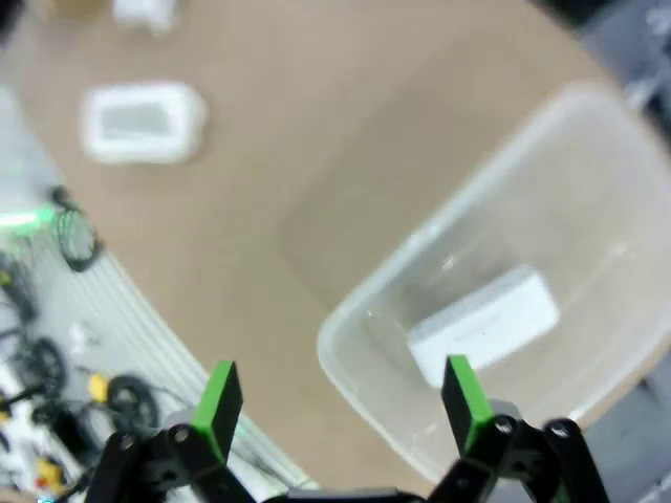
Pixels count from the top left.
Judging by depth only, is pixel 610,364 nearer to the viewer than pixel 621,215? Write 1 for yes and 0 for no. 1
What's the camera depth reading for pixel 606,105? In millimeters, please. Roughly is fine. Use a full sentence. Seen from the camera, pixel 606,105 lies at a depth of 306 mm.
In this picture, how far from the camera is pixel 534,213? In millimeters, please. Roughly is fine. Tell me briefly. The camera sees pixel 534,213 at a depth of 348 mm.
How far is pixel 423,109 from me, looking through this camera? In millimeters, please. Roughly is fine. Tell me briefly. The range from the camera to pixel 423,109 is 359 mm.
What's the 3D distance pixel 610,364 to pixel 279,385? In millimeters, please. Roughly is fine. Tell me briefly. Pixel 610,364 and pixel 279,385 sit about 368 mm from each other.
What depth would a depth sensor at the camera report for pixel 187,124? In millimeters, please. Roughly is fine. Tell me briefly. The image puts pixel 187,124 at a depth of 374 mm.
